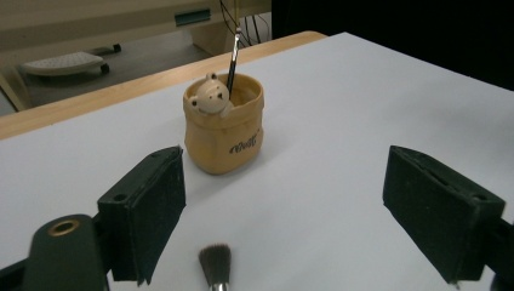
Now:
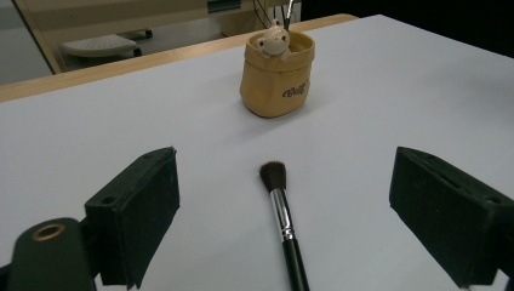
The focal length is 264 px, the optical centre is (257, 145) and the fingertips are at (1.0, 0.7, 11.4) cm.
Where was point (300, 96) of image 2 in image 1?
[251, 148]
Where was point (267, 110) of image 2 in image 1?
[215, 168]
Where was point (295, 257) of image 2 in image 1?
out of view
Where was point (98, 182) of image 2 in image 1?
out of view
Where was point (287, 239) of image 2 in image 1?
out of view
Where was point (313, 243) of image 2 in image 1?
out of view
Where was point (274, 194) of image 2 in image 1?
[214, 290]
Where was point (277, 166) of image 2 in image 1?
[216, 252]
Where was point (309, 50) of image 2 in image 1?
[256, 100]
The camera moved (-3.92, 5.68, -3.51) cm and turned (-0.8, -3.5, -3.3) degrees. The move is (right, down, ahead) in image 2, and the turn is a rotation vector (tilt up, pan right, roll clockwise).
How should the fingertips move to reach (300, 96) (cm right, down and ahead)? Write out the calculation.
In image 1: (251, 148)
Lens distortion: small
Corrected for the turn = (251, 148) rotated by (0.8, 3.5, 3.3) degrees = (267, 144)
Disparity in y = 144 - 96 = 48 px
Pixels from centre = 144 - 145 = -1 px
Depth = (focal length × move down - pixels from centre × move ahead) / disparity = (264 × 5.68 - (-1) × (-3.51)) / 48 = (1499.52 - 3.51) / 48 = 1496.01 / 48 = 31.2 cm
Right of the camera = (x - centre x) × depth / focal length = (300 - 257) × 31.2 / 264 = 5.1 cm
Down from the camera = (y - centre y) × depth / focal length = (96 - 145) × 31.2 / 264 = -5.8 cm
From the fingertips = (right, down, depth) - fingertips = (5.1, -5.8, 31.2) - (1.0, 0.7, 11.4) = (4.1, -6.5, 19.8) cm
Would closing now pinch that exact spot? no
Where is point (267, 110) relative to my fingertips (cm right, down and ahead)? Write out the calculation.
In image 1: (215, 168)
Lens distortion: small
Corrected for the turn = (215, 168) rotated by (0.8, 3.5, 3.3) degrees = (230, 162)
Disparity in y = 162 - 110 = 52 px
Pixels from centre = 162 - 145 = 17 px
Depth = (focal length × move down - pixels from centre × move ahead) / disparity = (264 × 5.68 - 17 × (-3.51)) / 52 = (1499.52 - (-59.67)) / 52 = 1559.19 / 52 = 30.0 cm
Right of the camera = (x - centre x) × depth / focal length = (267 - 257) × 30.0 / 264 = 1.1 cm
Down from the camera = (y - centre y) × depth / focal length = (110 - 145) × 30.0 / 264 = -4.0 cm
From the fingertips = (right, down, depth) - fingertips = (1.1, -4.0, 30.0) - (1.0, 0.7, 11.4) = (0.1, -4.7, 18.6) cm
Would closing now pinch that exact spot? no
